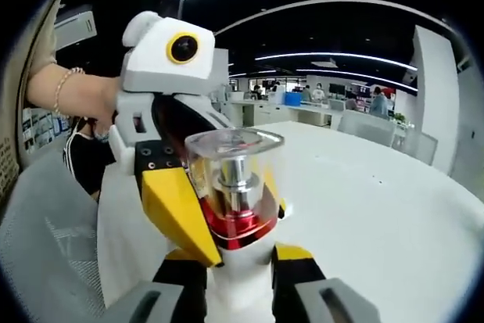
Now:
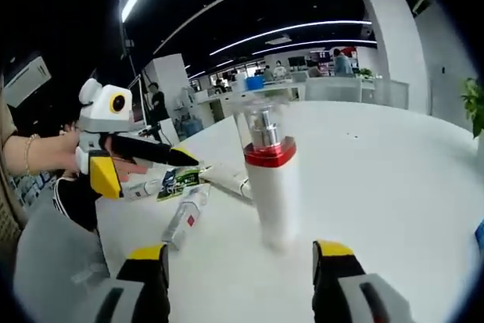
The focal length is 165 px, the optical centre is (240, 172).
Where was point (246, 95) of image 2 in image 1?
[281, 108]
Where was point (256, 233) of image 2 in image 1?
hidden
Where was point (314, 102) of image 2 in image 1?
[345, 135]
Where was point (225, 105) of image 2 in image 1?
[257, 113]
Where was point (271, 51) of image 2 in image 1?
[315, 72]
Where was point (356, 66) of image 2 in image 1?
[392, 109]
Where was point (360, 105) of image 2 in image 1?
[389, 150]
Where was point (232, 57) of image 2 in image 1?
[276, 68]
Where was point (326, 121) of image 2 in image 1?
[354, 158]
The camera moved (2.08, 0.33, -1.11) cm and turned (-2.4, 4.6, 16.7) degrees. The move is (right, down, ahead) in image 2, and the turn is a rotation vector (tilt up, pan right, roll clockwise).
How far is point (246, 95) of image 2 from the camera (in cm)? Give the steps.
In image 1: (281, 108)
Lens distortion: too large to triangulate
Depth ≈ 256.5 cm
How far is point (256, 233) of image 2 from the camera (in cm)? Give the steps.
In image 1: hidden, so can't triangulate
Depth ≈ 21.4 cm
